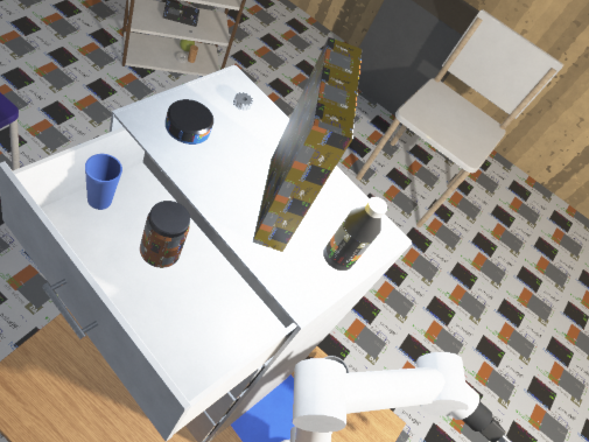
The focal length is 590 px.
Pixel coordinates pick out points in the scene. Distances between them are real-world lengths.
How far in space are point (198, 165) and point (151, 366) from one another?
37.7 centimetres

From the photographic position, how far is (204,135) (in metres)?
1.044

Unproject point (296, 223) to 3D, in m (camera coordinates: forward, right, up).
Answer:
(0.918, 0.003, -0.004)

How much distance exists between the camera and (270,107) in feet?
3.861

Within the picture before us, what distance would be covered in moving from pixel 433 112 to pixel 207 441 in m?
1.922

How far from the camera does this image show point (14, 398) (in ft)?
4.368

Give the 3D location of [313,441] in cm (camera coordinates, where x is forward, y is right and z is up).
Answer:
(117.6, 3.6, -43.8)

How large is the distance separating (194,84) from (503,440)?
958 mm

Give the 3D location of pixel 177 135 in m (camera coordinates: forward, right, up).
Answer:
(1.030, -0.206, 0.150)

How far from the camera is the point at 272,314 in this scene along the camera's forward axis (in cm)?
110.2

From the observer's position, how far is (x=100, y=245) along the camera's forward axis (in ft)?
3.475

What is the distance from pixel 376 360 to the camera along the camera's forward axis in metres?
2.466

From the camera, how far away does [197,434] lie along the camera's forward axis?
1.394 m

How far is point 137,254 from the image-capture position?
1.074 meters

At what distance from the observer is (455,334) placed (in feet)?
8.822
